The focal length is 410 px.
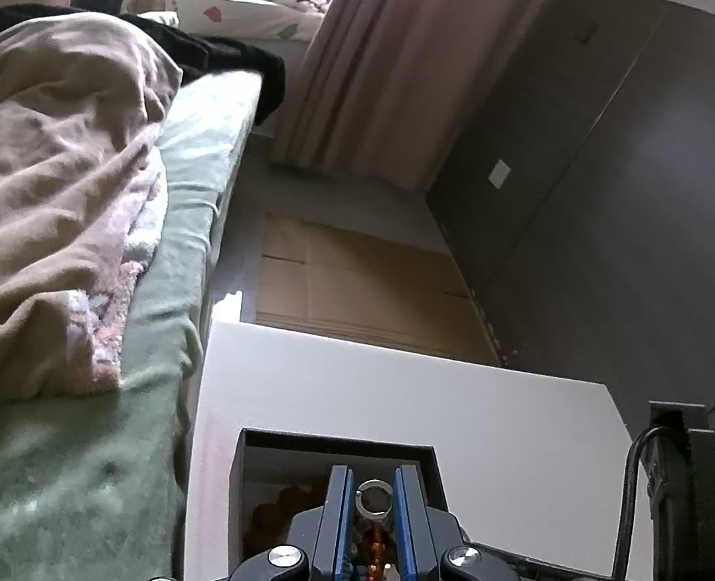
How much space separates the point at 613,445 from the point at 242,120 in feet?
2.511

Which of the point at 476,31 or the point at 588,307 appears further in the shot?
the point at 476,31

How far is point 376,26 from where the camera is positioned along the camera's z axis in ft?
3.914

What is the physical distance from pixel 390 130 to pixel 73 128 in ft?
4.363

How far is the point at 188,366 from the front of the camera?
28.1 centimetres

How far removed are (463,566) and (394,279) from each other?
1171 millimetres

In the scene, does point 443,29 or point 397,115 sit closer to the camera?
point 443,29

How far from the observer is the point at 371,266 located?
1242 millimetres

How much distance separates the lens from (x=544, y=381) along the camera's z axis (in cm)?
38.0

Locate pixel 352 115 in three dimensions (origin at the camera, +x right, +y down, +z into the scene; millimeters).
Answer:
(-21, -660, 1431)

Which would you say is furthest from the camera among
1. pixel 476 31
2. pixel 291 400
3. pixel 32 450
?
pixel 476 31

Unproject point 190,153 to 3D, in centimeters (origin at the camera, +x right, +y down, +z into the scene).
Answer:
(-22.7, -19.8, 51.1)

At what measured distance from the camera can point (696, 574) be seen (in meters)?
0.087

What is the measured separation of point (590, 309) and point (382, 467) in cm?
83.6

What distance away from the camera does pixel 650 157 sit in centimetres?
73.4

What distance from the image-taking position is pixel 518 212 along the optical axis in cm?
117.5

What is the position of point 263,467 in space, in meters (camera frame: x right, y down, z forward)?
(-0.048, 0.087, 0.187)

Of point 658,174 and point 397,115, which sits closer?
point 658,174

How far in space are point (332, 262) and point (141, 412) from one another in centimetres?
98.3

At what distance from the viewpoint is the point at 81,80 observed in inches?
13.70

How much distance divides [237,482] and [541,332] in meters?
0.980

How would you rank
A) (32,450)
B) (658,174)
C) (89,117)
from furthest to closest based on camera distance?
(658,174) → (89,117) → (32,450)

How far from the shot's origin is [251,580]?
0.061m
